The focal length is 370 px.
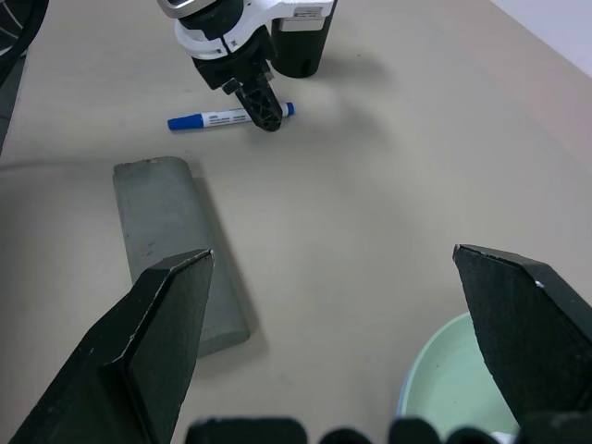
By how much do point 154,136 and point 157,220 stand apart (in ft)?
0.38

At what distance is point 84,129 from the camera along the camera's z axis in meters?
0.31

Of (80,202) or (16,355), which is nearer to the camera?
(16,355)

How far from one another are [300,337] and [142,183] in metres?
0.15

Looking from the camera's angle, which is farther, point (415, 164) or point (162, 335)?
point (415, 164)

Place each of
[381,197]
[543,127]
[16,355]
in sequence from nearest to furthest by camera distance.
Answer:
[16,355], [381,197], [543,127]

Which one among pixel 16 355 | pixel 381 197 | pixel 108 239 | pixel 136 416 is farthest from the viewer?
pixel 381 197

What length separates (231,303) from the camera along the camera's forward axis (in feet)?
0.71

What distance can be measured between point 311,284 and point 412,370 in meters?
0.09

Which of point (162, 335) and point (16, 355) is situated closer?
point (162, 335)

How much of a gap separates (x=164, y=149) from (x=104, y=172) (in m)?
0.05

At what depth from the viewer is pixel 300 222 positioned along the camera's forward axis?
0.29 metres

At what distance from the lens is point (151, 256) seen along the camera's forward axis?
0.746 ft

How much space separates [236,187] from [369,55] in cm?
28.9

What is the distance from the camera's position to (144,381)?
0.207ft

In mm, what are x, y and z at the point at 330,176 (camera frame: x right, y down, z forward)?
(35, -42, 328)

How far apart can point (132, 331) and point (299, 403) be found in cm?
17.5

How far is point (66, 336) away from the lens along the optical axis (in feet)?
0.71

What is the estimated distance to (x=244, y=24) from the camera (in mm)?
271

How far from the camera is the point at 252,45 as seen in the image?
0.28 m

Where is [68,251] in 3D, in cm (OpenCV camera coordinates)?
(-15.3, 2.0, 24.8)

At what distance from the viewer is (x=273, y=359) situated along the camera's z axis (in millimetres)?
224

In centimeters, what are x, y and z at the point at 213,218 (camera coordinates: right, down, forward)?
(-6.0, -0.3, 28.1)
